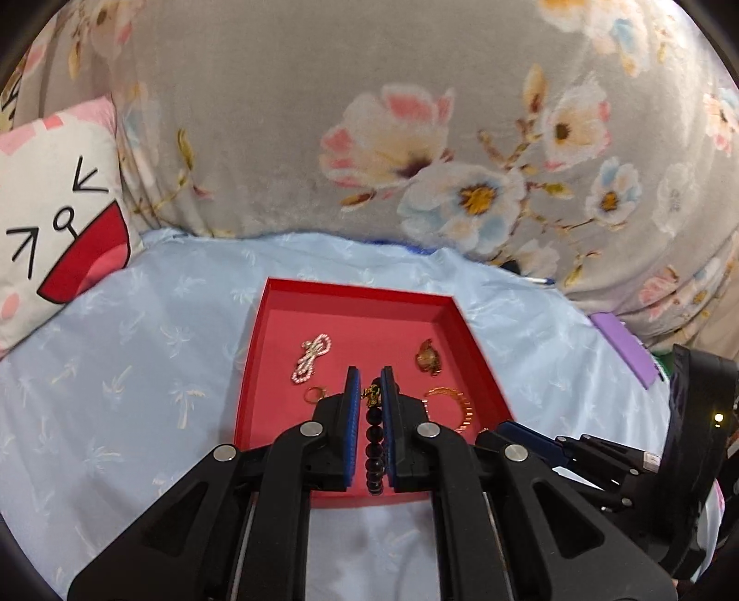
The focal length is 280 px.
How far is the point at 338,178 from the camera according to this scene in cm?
39.8

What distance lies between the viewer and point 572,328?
0.461m

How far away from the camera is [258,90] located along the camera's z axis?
28.1 centimetres

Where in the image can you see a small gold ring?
[314, 394]

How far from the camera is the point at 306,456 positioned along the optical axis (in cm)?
6.8

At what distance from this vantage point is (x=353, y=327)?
0.350 metres

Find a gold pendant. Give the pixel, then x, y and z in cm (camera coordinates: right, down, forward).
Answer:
[428, 357], at (6.7, 6.6, 31.7)

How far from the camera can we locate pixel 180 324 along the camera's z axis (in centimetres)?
27.6

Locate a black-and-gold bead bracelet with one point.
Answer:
(373, 444)

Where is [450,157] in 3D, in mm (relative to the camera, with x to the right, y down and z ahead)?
(120, -212, 374)

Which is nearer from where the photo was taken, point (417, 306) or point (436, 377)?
point (436, 377)

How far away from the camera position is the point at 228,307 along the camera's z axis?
31.8 centimetres

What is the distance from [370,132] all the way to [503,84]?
0.209m

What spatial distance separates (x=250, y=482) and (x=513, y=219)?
1.752 feet

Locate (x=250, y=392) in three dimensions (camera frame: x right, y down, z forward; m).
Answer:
(-0.105, 0.081, 0.225)

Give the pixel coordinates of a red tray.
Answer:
[259, 361]

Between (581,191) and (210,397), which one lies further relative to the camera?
(581,191)

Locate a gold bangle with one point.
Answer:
(455, 407)

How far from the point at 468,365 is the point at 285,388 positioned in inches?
8.07

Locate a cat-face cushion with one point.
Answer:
[51,217]

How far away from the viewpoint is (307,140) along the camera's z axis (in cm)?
34.7

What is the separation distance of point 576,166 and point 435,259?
12.59 inches

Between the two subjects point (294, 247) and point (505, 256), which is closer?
point (294, 247)
